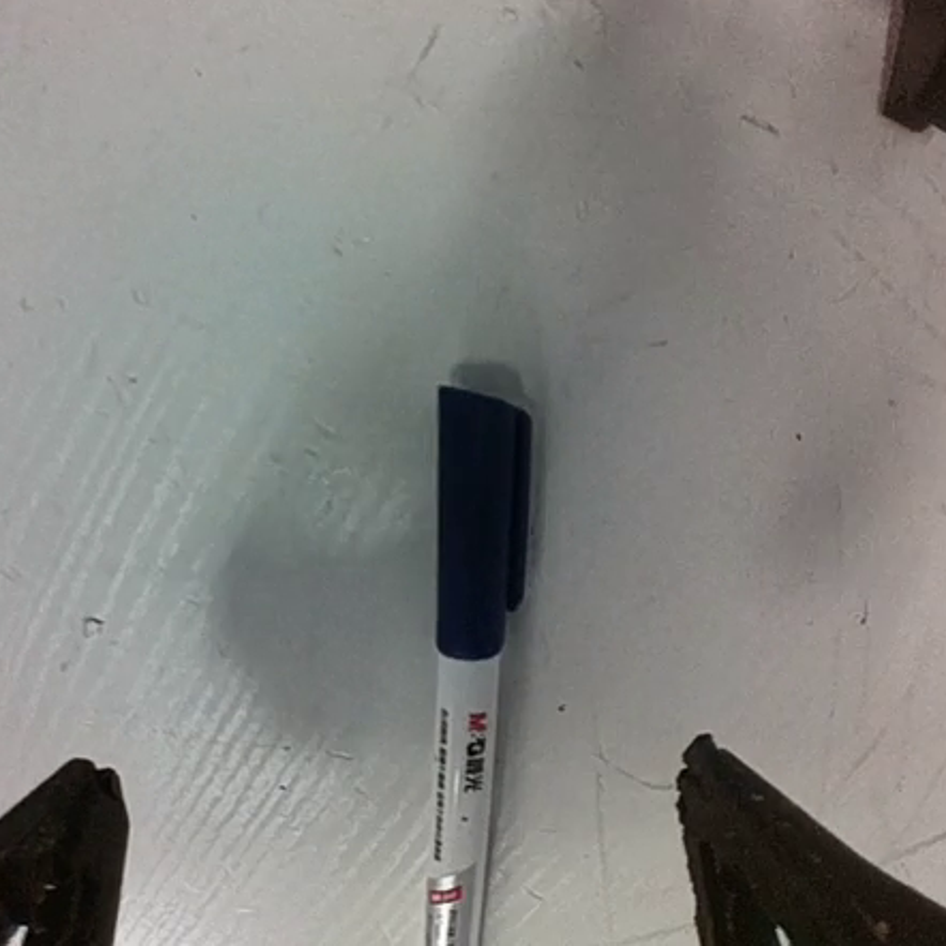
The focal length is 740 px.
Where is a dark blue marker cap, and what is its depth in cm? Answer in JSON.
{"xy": [484, 433], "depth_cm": 11.1}
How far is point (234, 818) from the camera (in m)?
0.128
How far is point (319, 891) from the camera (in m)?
0.127
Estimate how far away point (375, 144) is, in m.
0.118
